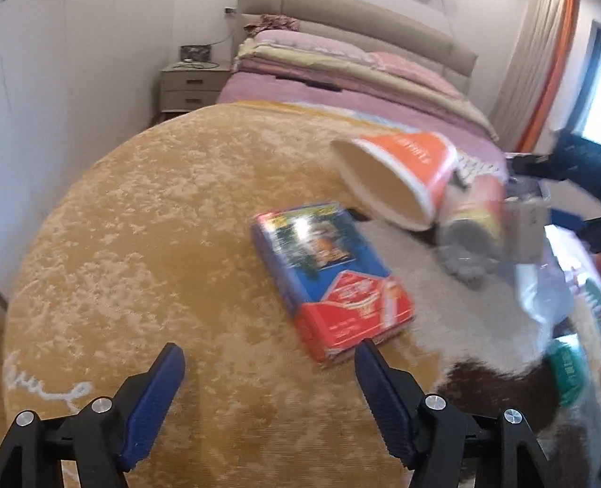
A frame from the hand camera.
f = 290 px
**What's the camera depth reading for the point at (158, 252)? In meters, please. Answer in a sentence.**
The point at (158, 252) lies at roughly 0.154 m from the camera.

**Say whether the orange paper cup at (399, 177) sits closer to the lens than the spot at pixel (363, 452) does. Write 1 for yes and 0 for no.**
0

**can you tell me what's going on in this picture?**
a robot gripper is reaching over a mottled brown surface with a small box, a tipped-over cup and some other clutter on it, with a bed in the background.

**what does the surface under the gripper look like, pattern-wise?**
blotchy, mottled tan and brown

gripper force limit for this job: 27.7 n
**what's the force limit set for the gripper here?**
the gripper force limit is 27.7 n.

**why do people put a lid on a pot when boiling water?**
it keeps the heat in so the water boils faster.

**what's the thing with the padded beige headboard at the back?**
a bed

